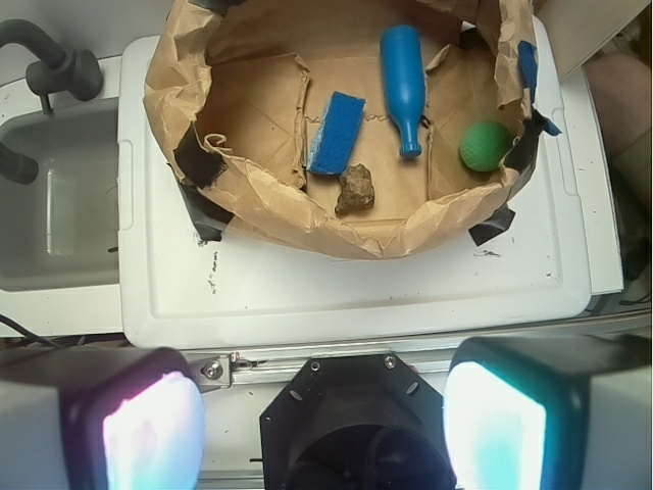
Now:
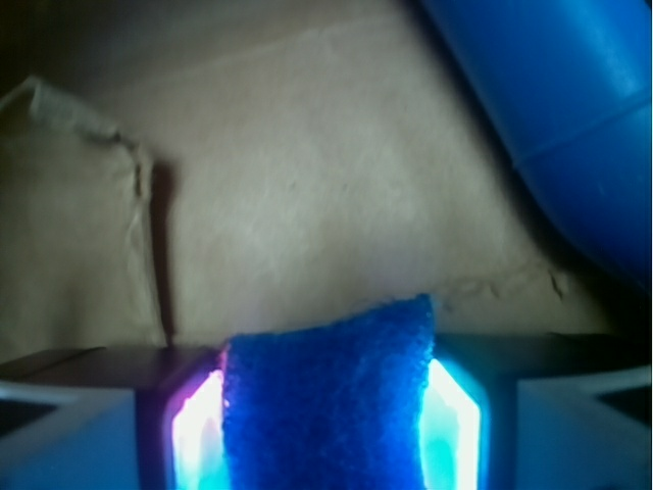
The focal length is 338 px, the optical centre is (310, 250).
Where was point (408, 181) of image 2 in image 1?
[364, 93]
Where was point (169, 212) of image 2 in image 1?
[308, 90]
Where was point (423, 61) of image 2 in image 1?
[373, 69]
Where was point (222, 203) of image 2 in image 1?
[321, 90]
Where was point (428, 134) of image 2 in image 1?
[370, 84]
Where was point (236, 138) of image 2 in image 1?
[327, 77]
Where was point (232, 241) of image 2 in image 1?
[321, 98]
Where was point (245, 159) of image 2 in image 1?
[328, 82]
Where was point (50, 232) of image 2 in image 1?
[280, 87]
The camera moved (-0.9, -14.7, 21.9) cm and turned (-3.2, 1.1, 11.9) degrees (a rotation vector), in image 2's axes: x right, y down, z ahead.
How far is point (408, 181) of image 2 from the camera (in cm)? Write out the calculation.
Match in image 1: (364, 93)
Lens distortion: small
Corrected for the turn = (364, 93) rotated by (3.2, -1.1, -11.9) degrees = (322, 62)
Shift in y = 62 - 181 = -119 px
Pixels from centre = 62 - 250 = -188 px
Depth = (focal length × move down - pixels from centre × move ahead) / shift = (338 × (-14.7) - (-188) × 21.9) / (-119) = (-4968.6 - (-4117.2)) / (-119) = -851.4 / (-119) = 7.2 cm
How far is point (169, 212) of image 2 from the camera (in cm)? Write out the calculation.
Match in image 1: (308, 90)
Lens distortion: small
Corrected for the turn = (308, 90) rotated by (3.2, -1.1, -11.9) degrees = (265, 71)
Shift in y = 71 - 212 = -141 px
Pixels from centre = 71 - 250 = -179 px
Depth = (focal length × move down - pixels from centre × move ahead) / shift = (338 × (-14.7) - (-179) × 21.9) / (-141) = (-4968.6 - (-3920.1)) / (-141) = -1048.5 / (-141) = 7.4 cm
